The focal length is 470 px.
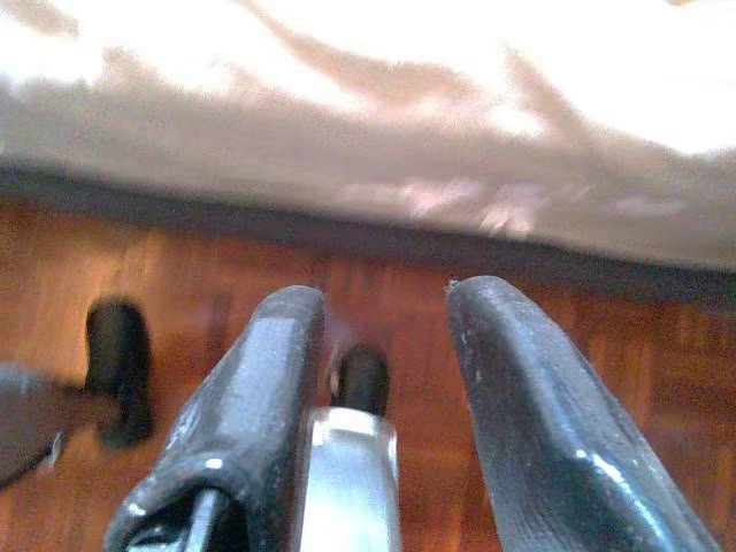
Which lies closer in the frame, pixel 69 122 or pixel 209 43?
pixel 209 43

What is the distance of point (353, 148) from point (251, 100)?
6.9cm

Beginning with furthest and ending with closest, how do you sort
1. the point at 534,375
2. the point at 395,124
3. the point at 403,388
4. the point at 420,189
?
1. the point at 403,388
2. the point at 420,189
3. the point at 395,124
4. the point at 534,375

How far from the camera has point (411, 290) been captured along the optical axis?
0.67 m

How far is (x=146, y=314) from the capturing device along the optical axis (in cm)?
67.3

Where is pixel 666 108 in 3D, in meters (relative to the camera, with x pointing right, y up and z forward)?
(0.163, 0.088, 0.244)

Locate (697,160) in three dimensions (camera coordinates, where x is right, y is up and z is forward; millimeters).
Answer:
(197, 66, 267)

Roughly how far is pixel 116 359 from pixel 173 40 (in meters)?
0.52

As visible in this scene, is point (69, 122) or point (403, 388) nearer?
point (69, 122)

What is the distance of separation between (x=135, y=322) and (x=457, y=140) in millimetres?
567

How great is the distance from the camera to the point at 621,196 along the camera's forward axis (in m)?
0.32

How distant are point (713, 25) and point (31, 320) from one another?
82.4 centimetres

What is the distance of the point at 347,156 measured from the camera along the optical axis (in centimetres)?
30.1

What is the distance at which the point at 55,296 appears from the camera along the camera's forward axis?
67.5cm

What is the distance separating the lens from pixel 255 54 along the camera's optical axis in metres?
0.24

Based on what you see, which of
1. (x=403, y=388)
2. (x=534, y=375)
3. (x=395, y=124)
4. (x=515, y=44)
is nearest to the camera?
(x=534, y=375)

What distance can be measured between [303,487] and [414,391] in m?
0.62

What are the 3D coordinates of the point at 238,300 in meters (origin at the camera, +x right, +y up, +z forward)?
(-0.187, -0.043, 0.675)

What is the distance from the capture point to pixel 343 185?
0.34 m

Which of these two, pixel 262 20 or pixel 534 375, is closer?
pixel 534 375

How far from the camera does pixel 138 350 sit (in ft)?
2.14

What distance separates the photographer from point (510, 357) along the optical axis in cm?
6.9

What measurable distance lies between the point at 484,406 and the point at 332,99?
8.49 inches
